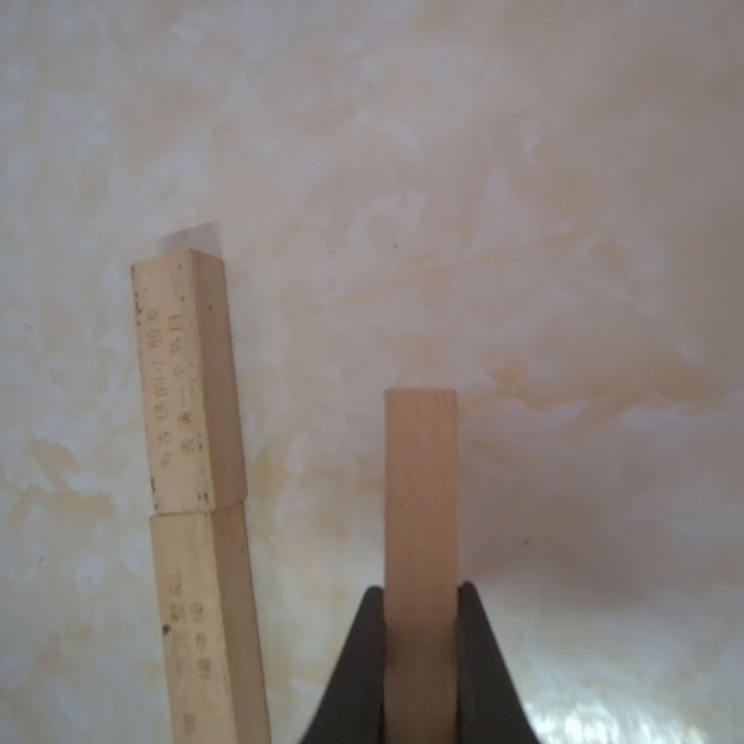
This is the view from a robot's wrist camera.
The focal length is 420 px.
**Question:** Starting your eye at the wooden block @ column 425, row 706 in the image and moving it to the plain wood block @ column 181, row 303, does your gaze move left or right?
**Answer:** left

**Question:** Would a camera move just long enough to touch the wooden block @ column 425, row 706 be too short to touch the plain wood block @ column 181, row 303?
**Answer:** yes

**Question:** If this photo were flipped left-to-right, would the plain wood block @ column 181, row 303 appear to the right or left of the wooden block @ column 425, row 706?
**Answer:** right

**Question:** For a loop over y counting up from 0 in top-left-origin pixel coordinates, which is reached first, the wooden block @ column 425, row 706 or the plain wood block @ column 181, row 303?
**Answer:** the plain wood block

